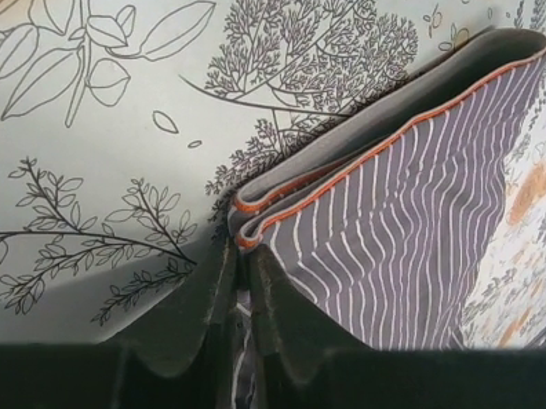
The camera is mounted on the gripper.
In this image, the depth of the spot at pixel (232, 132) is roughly 14cm.
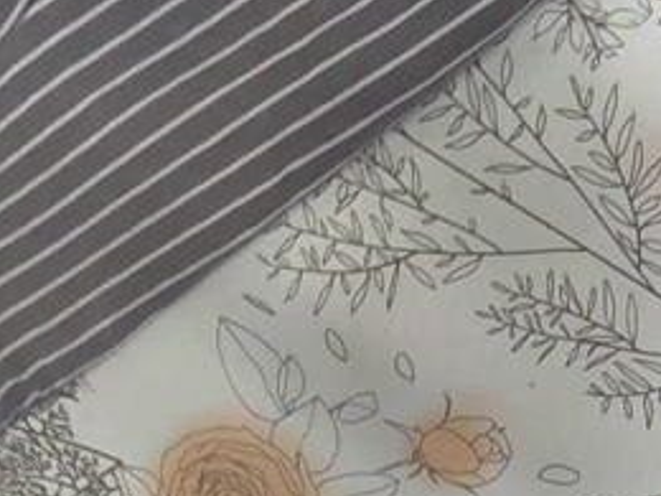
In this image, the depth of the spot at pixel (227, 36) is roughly 20cm.
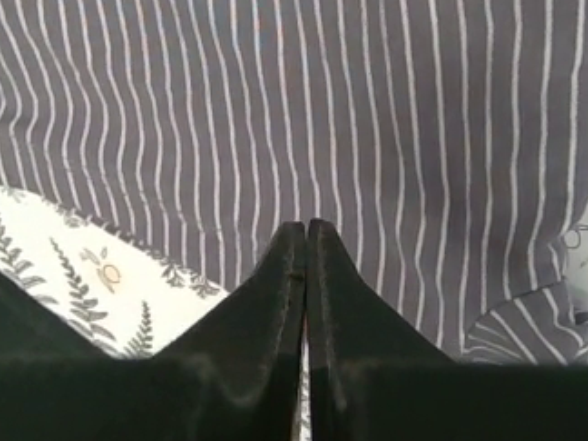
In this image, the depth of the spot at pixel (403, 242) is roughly 20cm.
